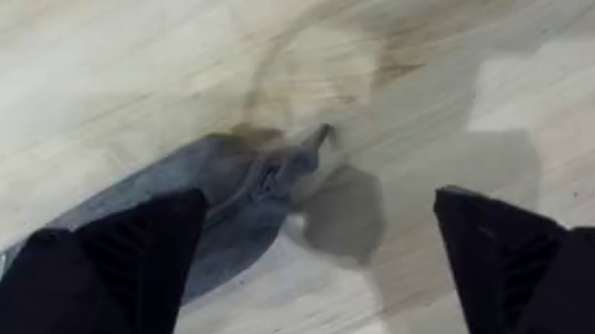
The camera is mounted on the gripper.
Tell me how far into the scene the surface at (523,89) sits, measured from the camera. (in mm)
Close to 303mm.

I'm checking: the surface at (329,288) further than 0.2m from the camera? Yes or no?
yes

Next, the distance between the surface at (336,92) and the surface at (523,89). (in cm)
Looks like 11.4cm.

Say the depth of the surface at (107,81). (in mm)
Close to 337mm.

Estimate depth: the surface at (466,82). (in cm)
Its depth is about 30.7cm.

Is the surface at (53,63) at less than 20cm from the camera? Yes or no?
no

